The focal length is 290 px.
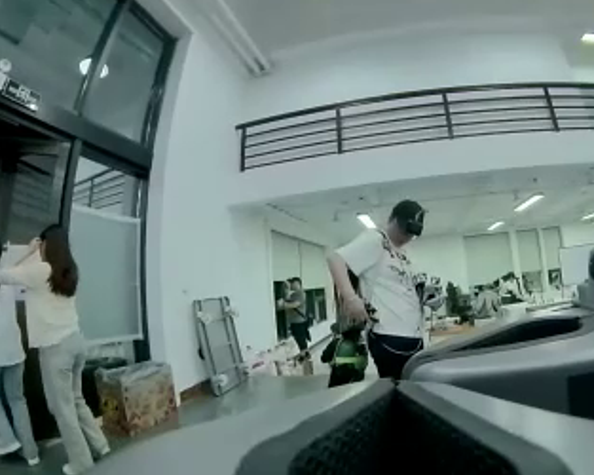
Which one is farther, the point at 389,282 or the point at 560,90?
the point at 560,90

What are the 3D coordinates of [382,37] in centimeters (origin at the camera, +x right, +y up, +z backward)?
(114.0, 317.0, -384.4)

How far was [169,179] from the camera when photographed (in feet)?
10.924

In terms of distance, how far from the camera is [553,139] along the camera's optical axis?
8.201ft

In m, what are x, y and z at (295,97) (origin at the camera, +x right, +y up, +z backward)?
(-0.110, 2.139, -4.290)

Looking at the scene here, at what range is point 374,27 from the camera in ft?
12.595

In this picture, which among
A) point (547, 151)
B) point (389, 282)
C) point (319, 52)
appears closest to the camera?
point (389, 282)

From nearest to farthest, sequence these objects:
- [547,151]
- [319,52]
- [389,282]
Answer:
[389,282], [547,151], [319,52]

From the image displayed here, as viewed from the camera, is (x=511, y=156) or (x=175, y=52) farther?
(x=175, y=52)

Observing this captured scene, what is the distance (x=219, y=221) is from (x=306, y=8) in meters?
3.443

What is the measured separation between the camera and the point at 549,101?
105.04 inches

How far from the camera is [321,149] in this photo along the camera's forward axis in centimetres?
398.9

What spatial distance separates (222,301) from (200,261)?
23.18 inches

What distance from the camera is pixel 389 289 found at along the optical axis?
1.461 m

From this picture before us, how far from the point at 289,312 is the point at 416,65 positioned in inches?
188.56

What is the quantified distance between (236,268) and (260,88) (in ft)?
9.518

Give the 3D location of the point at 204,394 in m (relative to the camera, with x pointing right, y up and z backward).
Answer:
(-1.150, -1.767, -3.196)

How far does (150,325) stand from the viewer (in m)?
3.096

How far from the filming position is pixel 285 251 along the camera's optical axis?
599.2 cm

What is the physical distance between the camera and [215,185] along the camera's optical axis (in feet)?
13.307

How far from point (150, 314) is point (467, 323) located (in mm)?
3697

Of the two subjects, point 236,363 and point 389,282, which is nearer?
point 389,282

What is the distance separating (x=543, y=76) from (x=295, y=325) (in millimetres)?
6017
